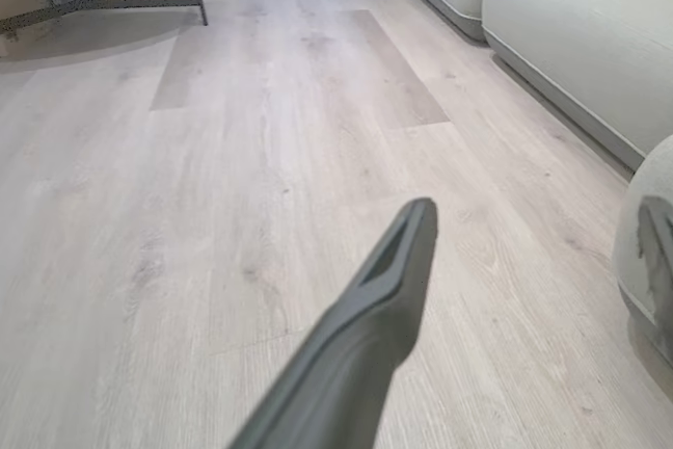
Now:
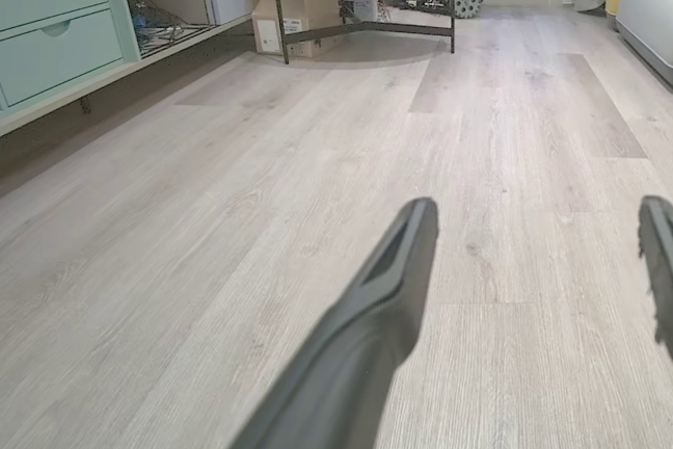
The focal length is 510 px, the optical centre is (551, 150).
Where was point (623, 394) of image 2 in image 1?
[445, 398]
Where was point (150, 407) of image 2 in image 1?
out of view
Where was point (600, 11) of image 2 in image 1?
out of view
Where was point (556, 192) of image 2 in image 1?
[349, 180]
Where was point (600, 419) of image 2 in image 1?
[422, 435]
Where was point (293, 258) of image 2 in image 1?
[1, 344]
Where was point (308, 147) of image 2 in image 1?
[9, 183]
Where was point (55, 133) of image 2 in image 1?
out of view
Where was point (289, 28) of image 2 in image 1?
out of view
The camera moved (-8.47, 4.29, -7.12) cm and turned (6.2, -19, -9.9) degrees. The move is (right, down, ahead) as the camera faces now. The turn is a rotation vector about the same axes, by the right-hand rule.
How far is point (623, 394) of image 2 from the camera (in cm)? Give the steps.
Same point in image 1: (445, 398)
Lens distortion: small
With the camera's turn undone = (445, 398) rotated by (-6.2, 19, 9.9) degrees = (567, 454)
Shift in y = 454 - 394 = 60 px
Pixels from centre = 454 - 150 = 304 px
Depth = (focal length * move down - pixels from centre * move ahead) / shift = (510 * 4.29 - 304 * (-7.12)) / 60 = (2187.9 - (-2164.48)) / 60 = 4352.38 / 60 = 72.5 cm
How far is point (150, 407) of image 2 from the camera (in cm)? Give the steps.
Same point in image 1: out of view, so can't triangulate
Depth by eye ≈ 65.5 cm
